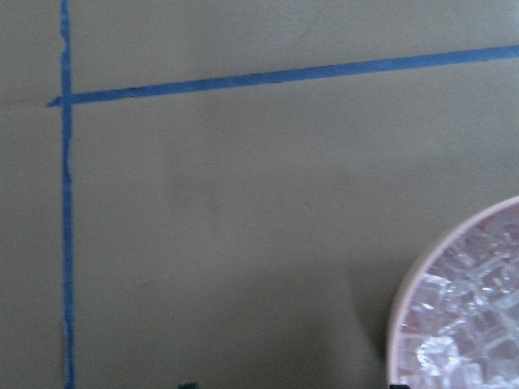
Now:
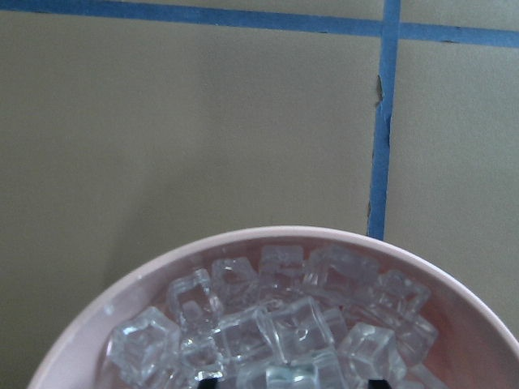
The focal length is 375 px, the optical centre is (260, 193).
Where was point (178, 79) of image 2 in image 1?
[381, 111]
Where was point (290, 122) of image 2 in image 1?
[471, 129]
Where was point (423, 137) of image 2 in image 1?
out of view
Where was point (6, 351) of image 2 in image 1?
[286, 326]
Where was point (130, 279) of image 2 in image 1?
[458, 235]
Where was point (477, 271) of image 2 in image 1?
out of view
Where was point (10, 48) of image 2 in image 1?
[258, 110]
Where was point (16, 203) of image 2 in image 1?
[278, 217]
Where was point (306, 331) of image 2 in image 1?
out of view
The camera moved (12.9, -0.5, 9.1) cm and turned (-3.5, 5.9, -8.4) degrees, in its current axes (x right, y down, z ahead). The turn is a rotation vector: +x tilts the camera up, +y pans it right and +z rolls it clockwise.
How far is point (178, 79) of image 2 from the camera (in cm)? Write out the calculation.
Same point in image 1: (381, 111)
Lens distortion: small
Without the rotation = (381, 111) rotated by (3.5, -5.9, 8.4) degrees = (353, 105)
Shift in x = 353 - 178 = 175 px
Pixels from centre = 353 - 260 = 93 px
Depth = (focal length × move right - pixels from centre × move ahead) / shift = (375 × 12.9 - 93 × 9.1) / 175 = (4837.5 - 846.3) / 175 = 3991.2 / 175 = 22.8 cm
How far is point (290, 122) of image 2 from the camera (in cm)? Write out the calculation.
Same point in image 1: (471, 129)
Lens distortion: small
Without the rotation = (471, 129) rotated by (3.5, -5.9, 8.4) degrees = (433, 137)
Shift in x = 433 - 290 = 143 px
Pixels from centre = 433 - 260 = 173 px
Depth = (focal length × move right - pixels from centre × move ahead) / shift = (375 × 12.9 - 173 × 9.1) / 143 = (4837.5 - 1574.3) / 143 = 3263.2 / 143 = 22.8 cm
